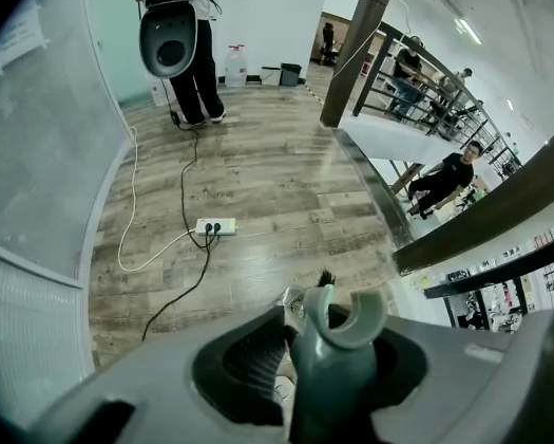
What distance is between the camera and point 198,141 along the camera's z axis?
121.7 cm

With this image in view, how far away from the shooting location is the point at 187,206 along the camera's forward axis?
91.6cm

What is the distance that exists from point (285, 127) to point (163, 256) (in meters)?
1.383

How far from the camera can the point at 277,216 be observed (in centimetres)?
91.2

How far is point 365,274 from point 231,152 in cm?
122.2

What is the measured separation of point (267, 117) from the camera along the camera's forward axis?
1.442 meters

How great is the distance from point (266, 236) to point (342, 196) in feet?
1.909

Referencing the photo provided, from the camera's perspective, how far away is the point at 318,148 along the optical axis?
124.7 centimetres

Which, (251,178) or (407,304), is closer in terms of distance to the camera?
(407,304)

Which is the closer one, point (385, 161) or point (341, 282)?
point (341, 282)

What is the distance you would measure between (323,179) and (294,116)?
0.908 meters

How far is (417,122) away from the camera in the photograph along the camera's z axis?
146.1 centimetres

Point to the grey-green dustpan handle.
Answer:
[336, 375]

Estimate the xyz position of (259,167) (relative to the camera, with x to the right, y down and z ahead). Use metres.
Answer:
(-0.129, -0.377, 1.090)

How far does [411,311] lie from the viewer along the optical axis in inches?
22.82

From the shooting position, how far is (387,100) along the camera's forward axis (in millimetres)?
2159

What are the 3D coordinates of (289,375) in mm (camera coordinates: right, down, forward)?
(30, 676, 531)

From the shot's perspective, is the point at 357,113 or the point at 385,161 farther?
the point at 385,161
